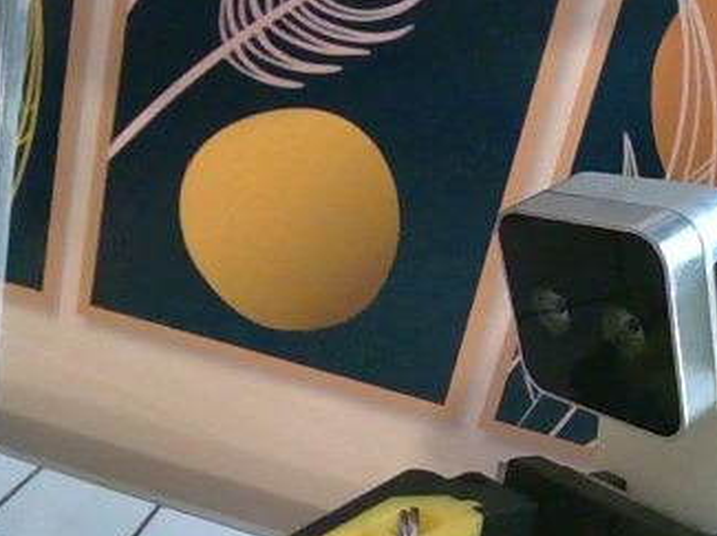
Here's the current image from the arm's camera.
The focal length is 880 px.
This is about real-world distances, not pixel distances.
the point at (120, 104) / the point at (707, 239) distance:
60.8 cm.
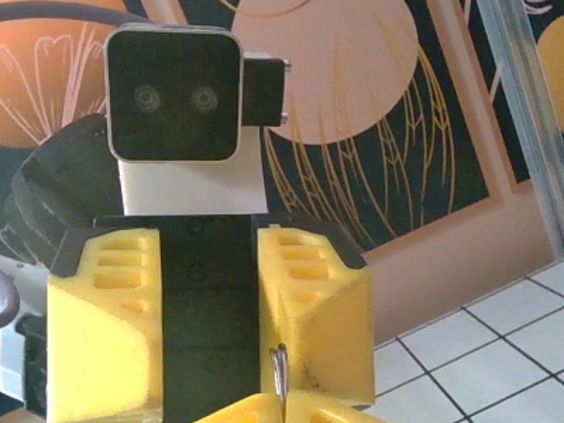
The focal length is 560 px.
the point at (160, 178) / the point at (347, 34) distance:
61.7 cm.
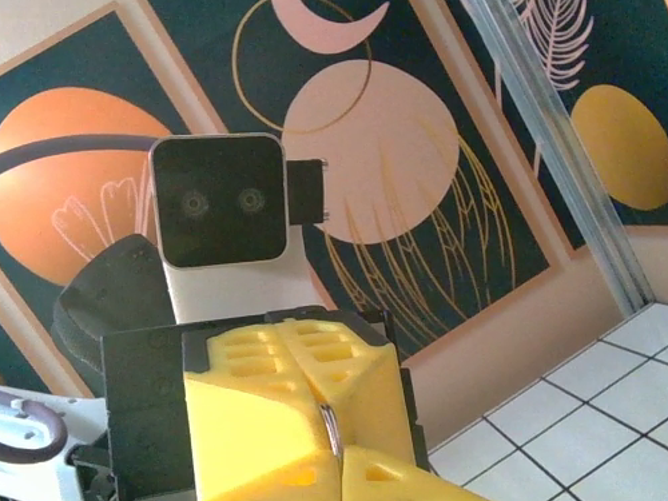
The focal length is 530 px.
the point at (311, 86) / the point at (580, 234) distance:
45.6 cm.
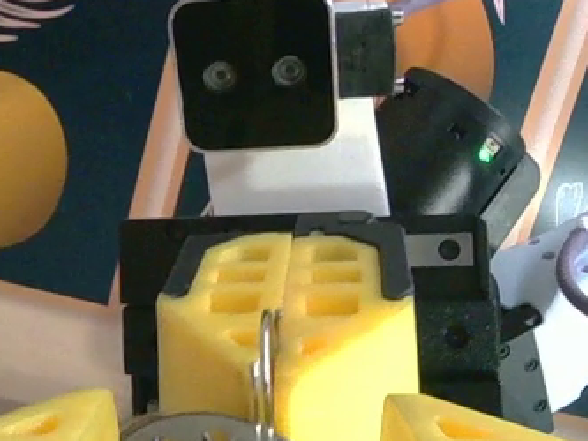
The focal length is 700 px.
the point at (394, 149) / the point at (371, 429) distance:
15.3 cm.
